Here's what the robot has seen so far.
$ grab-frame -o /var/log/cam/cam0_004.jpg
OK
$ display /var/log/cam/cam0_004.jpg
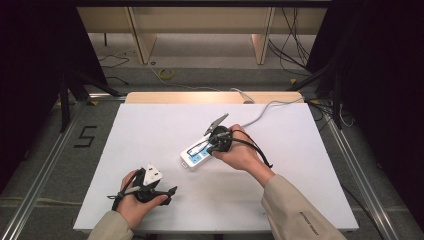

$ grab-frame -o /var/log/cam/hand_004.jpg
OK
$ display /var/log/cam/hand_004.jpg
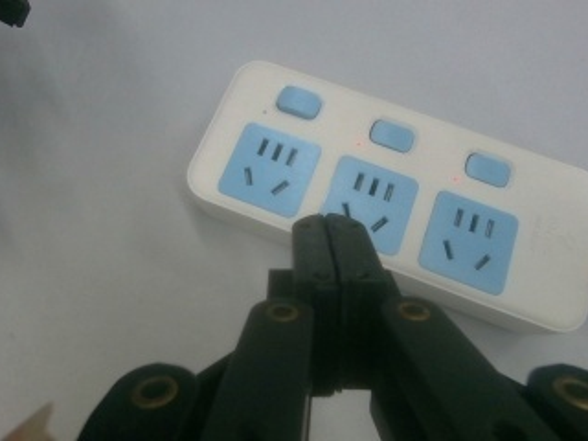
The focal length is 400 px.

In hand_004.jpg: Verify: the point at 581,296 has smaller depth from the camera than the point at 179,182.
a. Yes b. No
a

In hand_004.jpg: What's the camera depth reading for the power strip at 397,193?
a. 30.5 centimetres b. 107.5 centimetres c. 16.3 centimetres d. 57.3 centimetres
c

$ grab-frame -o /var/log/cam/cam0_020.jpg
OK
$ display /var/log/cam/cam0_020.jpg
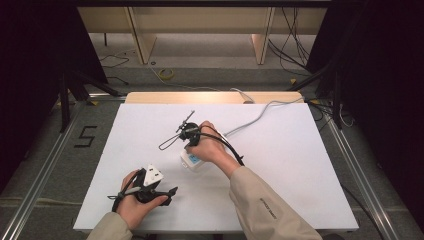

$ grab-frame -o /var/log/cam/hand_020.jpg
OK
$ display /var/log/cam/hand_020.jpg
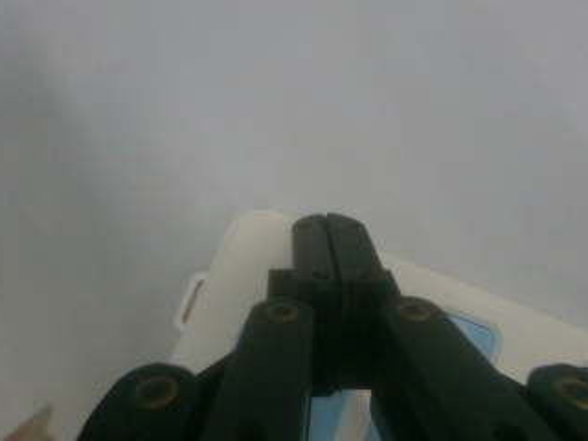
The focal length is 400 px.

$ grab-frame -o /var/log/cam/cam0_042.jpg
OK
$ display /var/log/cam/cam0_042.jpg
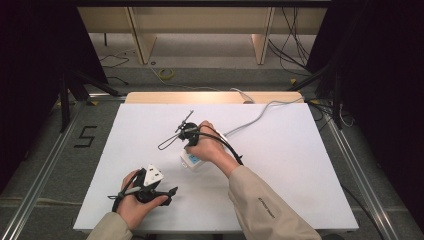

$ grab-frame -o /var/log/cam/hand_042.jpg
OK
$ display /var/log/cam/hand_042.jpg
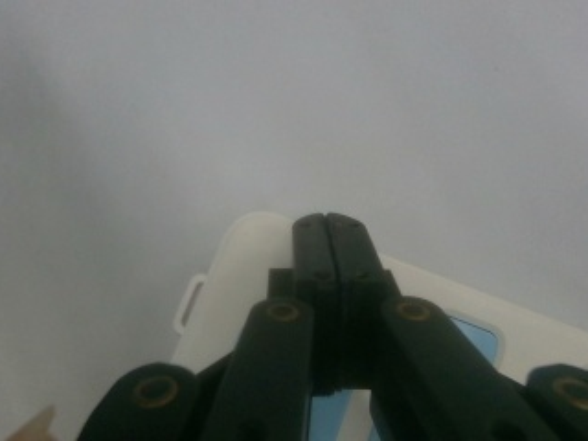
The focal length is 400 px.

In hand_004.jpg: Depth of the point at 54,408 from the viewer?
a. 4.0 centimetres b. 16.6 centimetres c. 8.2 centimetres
b

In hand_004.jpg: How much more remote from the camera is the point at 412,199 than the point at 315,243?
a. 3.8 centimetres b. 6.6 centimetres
b

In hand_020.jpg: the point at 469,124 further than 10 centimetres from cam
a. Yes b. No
a

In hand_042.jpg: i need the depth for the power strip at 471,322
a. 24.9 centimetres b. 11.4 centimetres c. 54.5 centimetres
b

